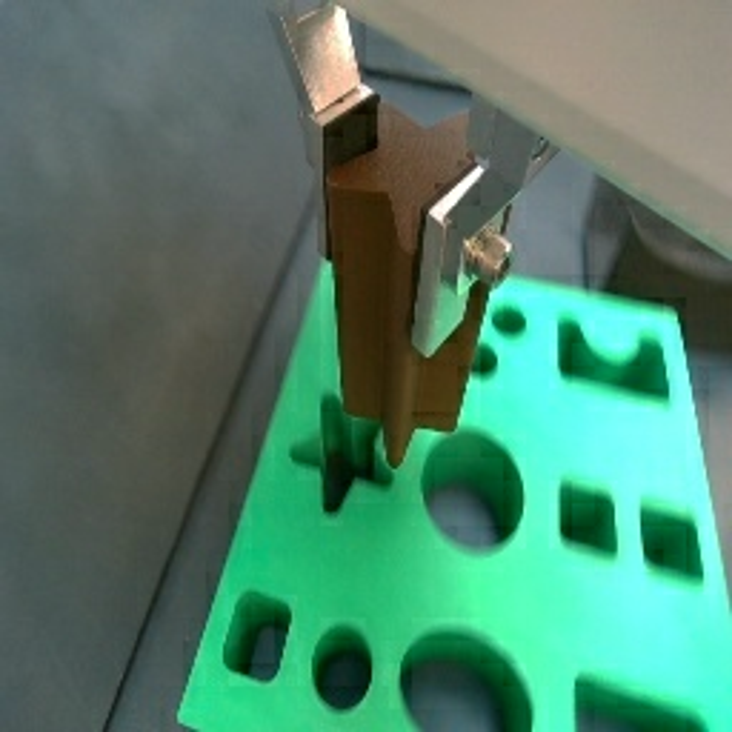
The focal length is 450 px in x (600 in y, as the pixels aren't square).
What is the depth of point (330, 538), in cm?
21.9
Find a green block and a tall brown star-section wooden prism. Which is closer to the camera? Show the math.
Green block: pixel (599, 593), depth ≈ 20.5 cm
Tall brown star-section wooden prism: pixel (378, 201), depth ≈ 13.0 cm
Compare the depths: 13.0 < 20.5
Answer: tall brown star-section wooden prism
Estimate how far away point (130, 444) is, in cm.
25.5
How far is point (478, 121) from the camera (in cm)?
10.0
